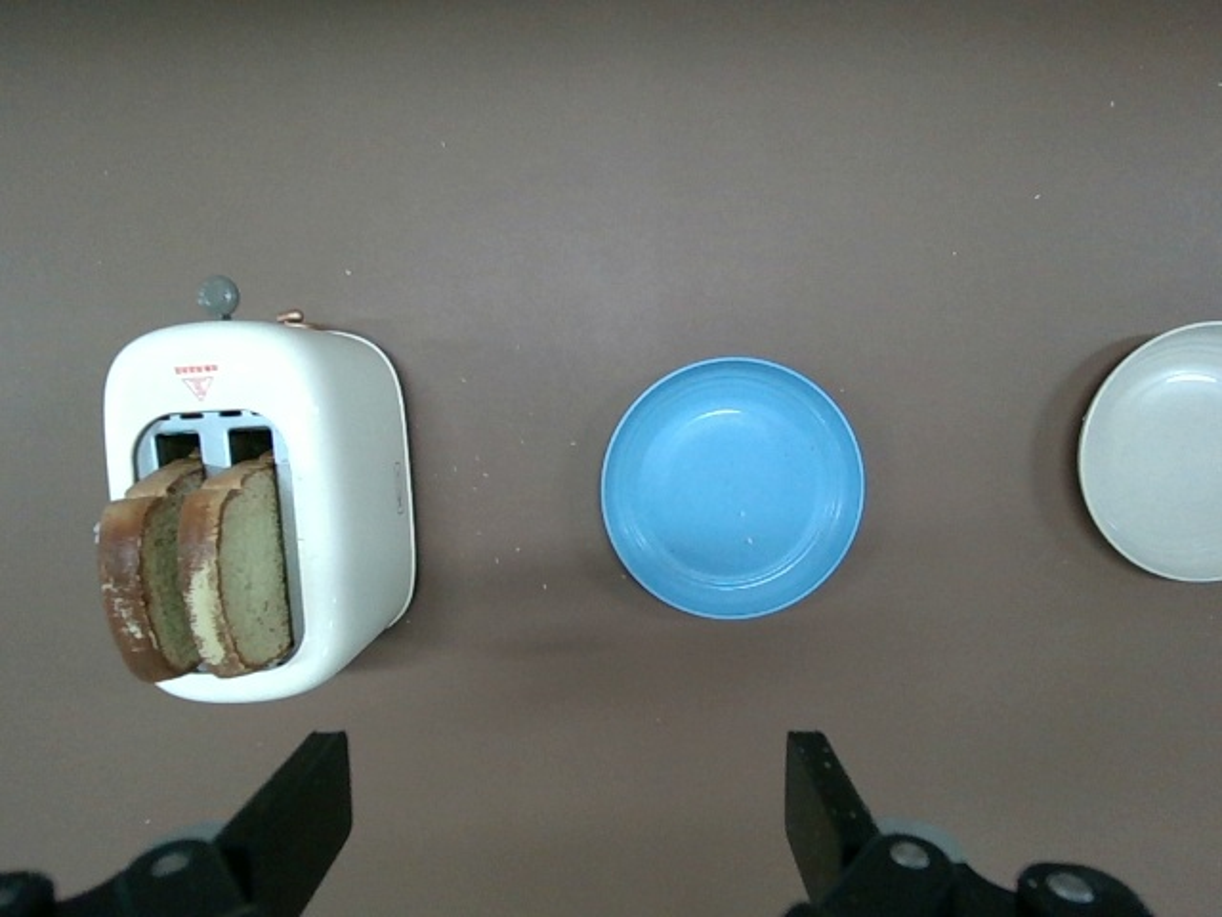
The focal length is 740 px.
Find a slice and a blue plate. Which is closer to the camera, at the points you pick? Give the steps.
Slice: at (138, 533), depth ≈ 35.7 cm
Blue plate: at (732, 469), depth ≈ 57.3 cm
Compare the depths: 35.7 < 57.3
Closer to the camera: slice
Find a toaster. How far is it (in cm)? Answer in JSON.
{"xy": [291, 390], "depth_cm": 41.4}
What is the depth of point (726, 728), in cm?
59.9
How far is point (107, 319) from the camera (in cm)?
56.5
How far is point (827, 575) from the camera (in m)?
0.564
